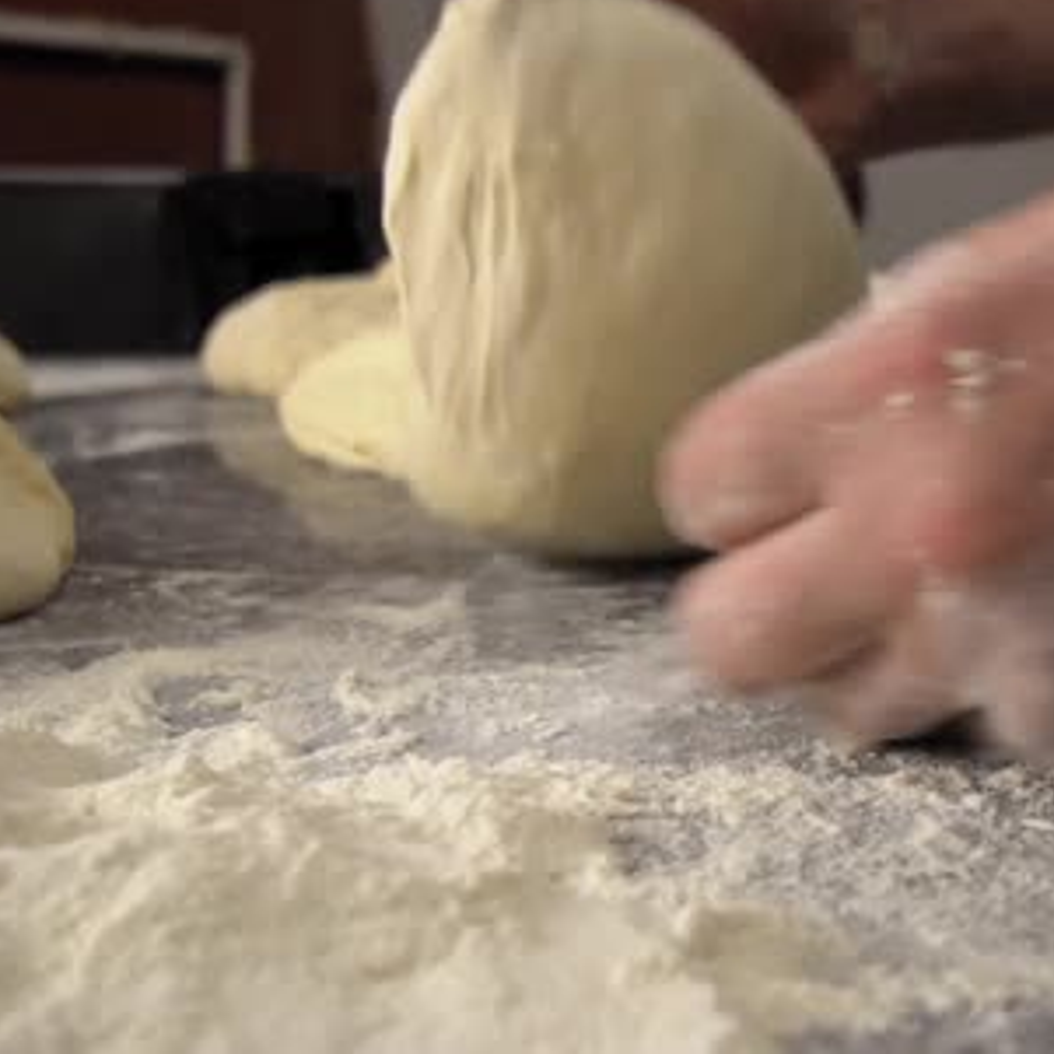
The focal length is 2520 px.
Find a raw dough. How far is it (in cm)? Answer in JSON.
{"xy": [583, 257], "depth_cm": 68.2}
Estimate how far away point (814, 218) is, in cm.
70.5
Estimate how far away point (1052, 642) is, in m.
0.479
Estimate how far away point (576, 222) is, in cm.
68.1
